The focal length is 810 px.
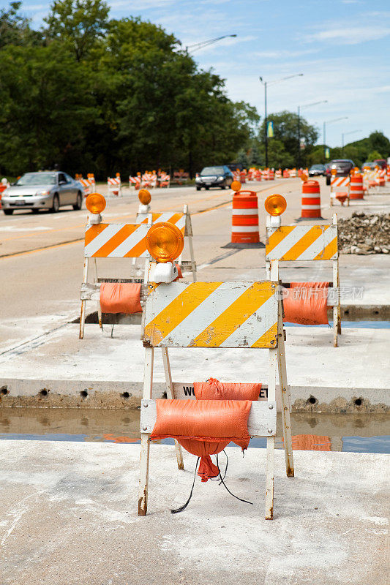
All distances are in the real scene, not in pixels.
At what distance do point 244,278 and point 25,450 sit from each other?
23.5 ft

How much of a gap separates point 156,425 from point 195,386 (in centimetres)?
40

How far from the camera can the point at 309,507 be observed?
12.8 ft

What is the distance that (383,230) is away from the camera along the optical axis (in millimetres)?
17531

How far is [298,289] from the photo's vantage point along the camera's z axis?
7590 millimetres

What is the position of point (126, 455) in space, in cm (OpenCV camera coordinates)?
(-40, 96, 473)

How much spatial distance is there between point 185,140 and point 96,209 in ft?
212

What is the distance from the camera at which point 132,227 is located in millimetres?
8250

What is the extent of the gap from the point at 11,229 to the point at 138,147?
2026 inches

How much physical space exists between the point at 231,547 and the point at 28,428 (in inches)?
103

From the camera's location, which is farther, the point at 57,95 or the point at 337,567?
the point at 57,95

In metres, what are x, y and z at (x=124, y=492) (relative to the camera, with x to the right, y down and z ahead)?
(-0.36, 1.03, 4.14)

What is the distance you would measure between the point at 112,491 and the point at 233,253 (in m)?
12.0

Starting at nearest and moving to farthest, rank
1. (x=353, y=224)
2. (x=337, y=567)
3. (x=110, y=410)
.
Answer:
(x=337, y=567), (x=110, y=410), (x=353, y=224)

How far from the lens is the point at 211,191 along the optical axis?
4750 cm

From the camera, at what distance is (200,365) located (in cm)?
661

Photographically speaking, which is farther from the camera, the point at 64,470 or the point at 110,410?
the point at 110,410

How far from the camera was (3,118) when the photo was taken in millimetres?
63250

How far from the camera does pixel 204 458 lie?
4012 mm

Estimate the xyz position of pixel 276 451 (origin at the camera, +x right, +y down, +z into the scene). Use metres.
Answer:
(0.50, 0.96, 4.88)

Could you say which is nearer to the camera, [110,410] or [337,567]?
[337,567]

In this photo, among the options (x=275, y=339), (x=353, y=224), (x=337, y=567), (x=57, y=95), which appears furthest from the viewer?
(x=57, y=95)

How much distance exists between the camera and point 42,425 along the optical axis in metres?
5.79
